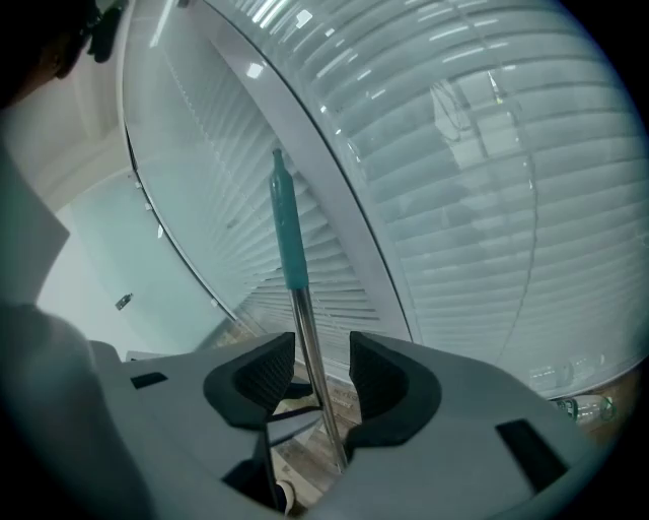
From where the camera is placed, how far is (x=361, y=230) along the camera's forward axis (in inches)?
5.47

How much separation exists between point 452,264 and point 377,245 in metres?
0.077

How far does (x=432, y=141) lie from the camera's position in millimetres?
78

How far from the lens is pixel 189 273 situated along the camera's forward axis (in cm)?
147.5

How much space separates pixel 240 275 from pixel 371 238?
418 mm

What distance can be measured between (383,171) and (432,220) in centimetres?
5.8

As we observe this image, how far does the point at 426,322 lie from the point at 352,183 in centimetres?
20.1

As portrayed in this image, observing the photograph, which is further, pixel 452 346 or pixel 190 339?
pixel 190 339

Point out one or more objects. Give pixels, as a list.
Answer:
- teal sleeve [287, 228]

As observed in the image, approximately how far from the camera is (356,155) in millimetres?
109

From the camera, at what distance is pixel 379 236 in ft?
0.456

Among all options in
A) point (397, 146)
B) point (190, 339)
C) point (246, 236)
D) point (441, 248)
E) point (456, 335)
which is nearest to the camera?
point (397, 146)

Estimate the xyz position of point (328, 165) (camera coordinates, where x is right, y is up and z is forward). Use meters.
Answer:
(0.004, 0.077, 0.116)

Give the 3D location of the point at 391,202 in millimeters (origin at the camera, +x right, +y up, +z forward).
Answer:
(58, 47, 120)

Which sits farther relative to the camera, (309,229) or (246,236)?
(246,236)

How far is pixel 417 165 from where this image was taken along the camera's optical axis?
0.093m

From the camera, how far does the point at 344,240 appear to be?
6.10 inches

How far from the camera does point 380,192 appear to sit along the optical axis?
0.389 feet
